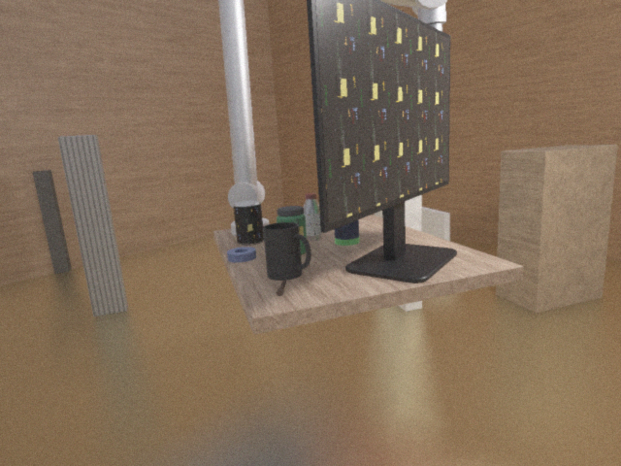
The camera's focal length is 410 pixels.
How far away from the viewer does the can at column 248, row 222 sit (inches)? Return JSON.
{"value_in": 41.7}
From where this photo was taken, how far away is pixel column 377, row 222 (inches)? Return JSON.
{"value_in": 49.1}
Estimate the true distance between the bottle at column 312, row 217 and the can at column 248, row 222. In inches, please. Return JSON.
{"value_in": 6.6}
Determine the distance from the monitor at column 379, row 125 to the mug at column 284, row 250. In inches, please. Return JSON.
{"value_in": 11.3}
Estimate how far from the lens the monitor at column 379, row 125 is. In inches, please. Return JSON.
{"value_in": 27.8}
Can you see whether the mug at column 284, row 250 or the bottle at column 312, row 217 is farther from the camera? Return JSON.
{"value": "bottle"}
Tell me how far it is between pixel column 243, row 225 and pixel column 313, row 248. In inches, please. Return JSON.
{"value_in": 7.9}
